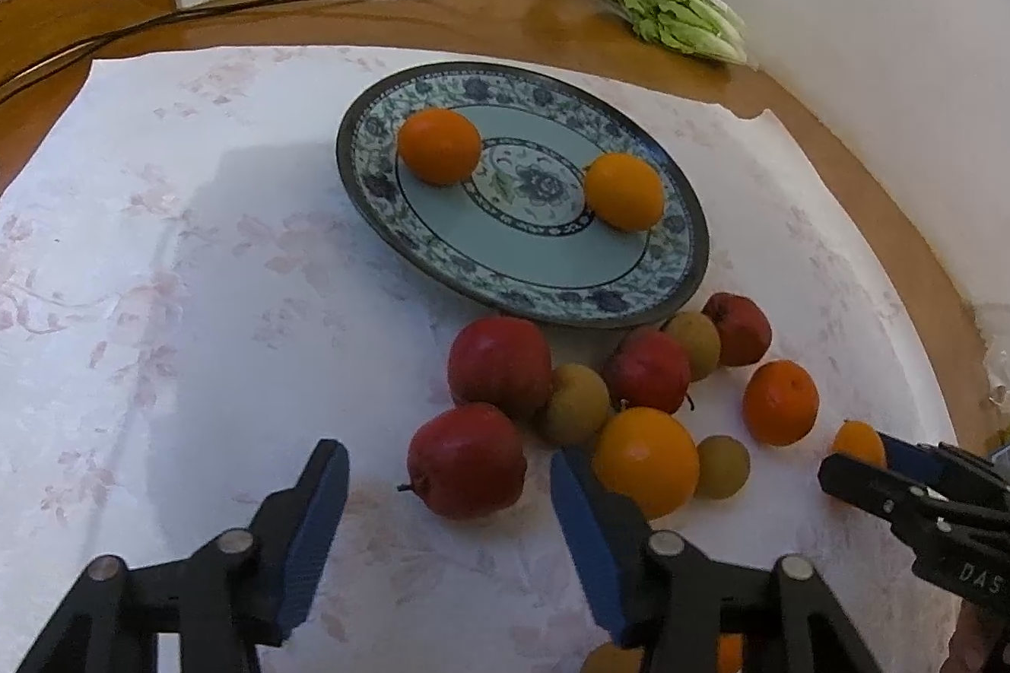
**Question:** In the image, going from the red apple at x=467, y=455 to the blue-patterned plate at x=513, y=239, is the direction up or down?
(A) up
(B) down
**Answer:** A

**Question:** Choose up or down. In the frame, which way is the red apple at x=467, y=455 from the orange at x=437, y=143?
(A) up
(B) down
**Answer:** B

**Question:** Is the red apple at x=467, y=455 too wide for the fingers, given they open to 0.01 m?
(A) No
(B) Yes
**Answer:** B

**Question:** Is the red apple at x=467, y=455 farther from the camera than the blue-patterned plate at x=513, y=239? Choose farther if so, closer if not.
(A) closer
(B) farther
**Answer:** A

